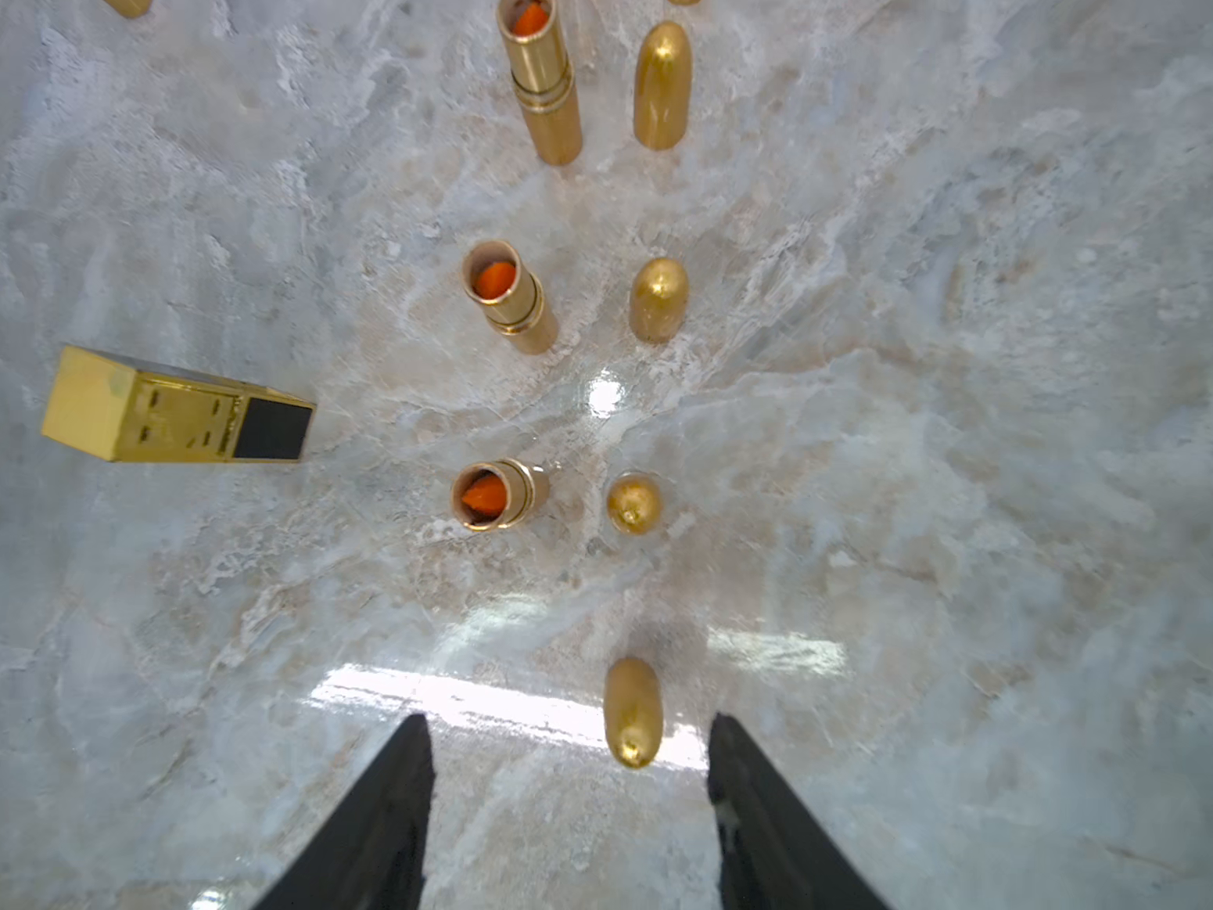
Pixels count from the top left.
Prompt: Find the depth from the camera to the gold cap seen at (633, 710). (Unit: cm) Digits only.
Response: 15.5

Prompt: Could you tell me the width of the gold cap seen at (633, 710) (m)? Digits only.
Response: 0.018

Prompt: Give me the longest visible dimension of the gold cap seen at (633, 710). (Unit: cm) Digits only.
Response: 3.6

